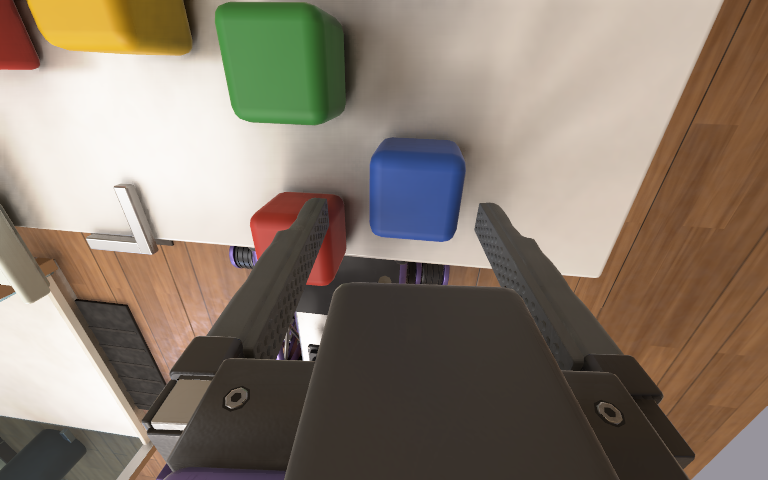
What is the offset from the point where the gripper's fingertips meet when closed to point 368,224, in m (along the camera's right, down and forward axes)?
(-0.021, 0.003, 0.057)

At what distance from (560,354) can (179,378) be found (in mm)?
95

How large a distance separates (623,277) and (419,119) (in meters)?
1.370

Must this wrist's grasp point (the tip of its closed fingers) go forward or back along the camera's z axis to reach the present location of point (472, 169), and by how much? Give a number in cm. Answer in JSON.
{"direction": "forward", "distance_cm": 2.9}

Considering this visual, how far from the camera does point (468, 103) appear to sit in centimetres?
17.9

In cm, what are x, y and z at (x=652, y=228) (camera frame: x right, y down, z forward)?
(95.3, -4.1, 108.2)

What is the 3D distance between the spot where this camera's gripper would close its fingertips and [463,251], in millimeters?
79

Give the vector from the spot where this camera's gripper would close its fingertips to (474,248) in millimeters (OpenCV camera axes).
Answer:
(56, 20, 56)

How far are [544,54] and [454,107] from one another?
0.052m

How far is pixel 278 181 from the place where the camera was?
0.218m

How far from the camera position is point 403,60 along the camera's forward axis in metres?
0.173

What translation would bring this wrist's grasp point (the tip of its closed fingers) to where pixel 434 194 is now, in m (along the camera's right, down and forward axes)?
(0.016, -0.009, -0.012)

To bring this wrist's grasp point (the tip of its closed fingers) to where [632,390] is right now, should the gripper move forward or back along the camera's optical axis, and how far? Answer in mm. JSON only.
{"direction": "back", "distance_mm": 100}

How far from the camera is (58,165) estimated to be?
0.234 m

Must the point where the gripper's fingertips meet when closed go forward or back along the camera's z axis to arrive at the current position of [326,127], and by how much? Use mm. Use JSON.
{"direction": "forward", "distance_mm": 28}

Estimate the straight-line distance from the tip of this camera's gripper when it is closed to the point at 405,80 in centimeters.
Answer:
7.9

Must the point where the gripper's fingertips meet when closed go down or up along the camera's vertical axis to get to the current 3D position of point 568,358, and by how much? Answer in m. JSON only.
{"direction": "down", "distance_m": 0.045}

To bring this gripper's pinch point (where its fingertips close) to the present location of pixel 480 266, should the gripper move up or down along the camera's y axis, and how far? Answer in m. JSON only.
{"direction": "down", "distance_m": 0.034}

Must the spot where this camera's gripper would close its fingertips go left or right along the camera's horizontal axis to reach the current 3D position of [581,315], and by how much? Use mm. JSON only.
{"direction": "right", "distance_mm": 48}

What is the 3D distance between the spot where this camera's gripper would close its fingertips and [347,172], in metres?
0.062
